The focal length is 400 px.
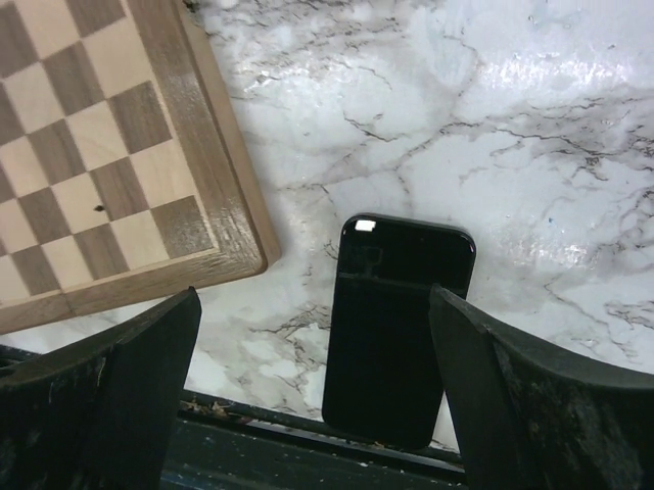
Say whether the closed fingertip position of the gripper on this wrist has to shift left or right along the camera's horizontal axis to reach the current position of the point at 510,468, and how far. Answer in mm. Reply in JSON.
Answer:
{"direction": "right", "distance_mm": 44}

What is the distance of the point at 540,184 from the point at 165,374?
18.6 cm

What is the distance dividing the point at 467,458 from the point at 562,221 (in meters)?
0.140

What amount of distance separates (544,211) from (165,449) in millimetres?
194

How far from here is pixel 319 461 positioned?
28.5 centimetres

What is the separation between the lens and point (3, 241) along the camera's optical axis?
257 mm

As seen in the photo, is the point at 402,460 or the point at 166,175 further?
the point at 402,460

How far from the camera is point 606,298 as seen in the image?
206 mm

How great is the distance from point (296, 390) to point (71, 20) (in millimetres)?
248

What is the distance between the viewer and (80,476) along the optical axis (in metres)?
0.078

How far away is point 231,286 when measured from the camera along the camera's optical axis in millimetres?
257

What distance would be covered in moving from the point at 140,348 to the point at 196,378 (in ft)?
0.660

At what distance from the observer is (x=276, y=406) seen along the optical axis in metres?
0.277

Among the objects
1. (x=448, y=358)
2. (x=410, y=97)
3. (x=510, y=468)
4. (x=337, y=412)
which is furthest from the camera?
(x=337, y=412)

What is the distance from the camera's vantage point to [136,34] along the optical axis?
198mm

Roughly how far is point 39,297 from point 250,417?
165 millimetres

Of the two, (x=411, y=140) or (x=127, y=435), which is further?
(x=411, y=140)

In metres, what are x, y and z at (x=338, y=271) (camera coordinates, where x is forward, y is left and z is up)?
(0.228, -0.005, -0.013)

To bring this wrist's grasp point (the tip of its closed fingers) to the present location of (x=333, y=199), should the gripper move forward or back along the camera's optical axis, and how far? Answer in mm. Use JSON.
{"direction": "forward", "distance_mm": 75}

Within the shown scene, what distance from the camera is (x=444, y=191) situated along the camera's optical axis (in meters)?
0.210

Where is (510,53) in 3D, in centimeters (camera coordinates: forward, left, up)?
(18.5, -8.4, 9.0)

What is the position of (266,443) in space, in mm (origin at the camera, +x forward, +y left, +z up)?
(291, 46, -144)

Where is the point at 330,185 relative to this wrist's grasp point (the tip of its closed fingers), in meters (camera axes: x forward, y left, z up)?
(0.074, -0.007, 0.054)

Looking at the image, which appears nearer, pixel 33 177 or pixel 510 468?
pixel 510 468

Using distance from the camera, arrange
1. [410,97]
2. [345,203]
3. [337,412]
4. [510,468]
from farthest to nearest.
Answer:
[337,412] → [345,203] → [410,97] → [510,468]

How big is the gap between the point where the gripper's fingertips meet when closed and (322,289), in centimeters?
9.4

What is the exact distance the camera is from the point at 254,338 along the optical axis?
10.41 inches
